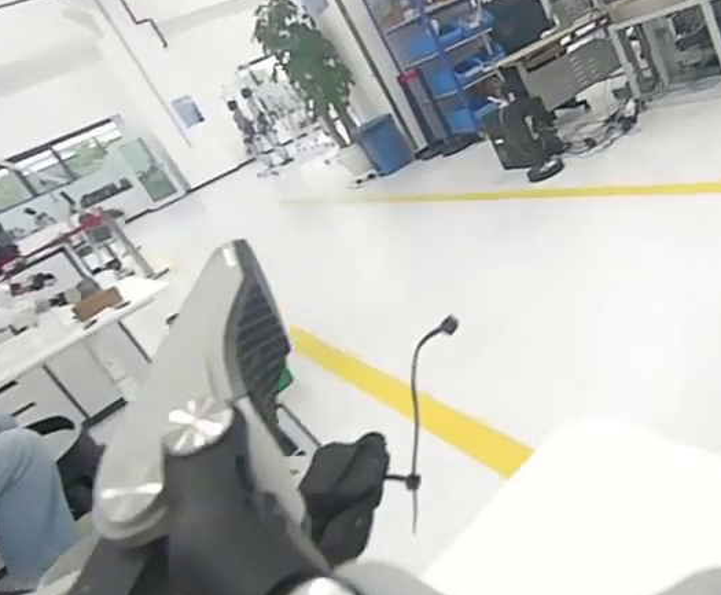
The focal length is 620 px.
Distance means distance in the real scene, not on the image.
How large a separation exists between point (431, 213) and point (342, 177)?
103.00 inches

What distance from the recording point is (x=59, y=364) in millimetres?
3416

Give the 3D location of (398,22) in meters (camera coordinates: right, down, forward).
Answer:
(0.330, -2.401, 5.208)

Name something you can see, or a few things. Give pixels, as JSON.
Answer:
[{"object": "zip tie", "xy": [419, 415]}]

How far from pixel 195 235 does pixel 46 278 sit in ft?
11.041

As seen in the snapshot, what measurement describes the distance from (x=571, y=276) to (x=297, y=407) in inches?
46.93

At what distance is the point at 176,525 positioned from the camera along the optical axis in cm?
8.5

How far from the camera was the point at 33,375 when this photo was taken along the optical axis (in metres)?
3.400

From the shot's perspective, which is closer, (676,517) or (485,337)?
(676,517)

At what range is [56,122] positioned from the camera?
7501 mm

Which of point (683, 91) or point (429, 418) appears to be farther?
point (683, 91)

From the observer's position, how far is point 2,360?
8.849 ft

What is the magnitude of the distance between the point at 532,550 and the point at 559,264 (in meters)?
2.079

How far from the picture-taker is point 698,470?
1.527ft

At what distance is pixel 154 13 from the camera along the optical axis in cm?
727.6

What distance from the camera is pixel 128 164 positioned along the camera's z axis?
731.4 centimetres

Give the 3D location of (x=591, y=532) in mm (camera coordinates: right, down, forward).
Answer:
(186, 188, 489)

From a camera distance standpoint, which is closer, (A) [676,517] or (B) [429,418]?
(A) [676,517]
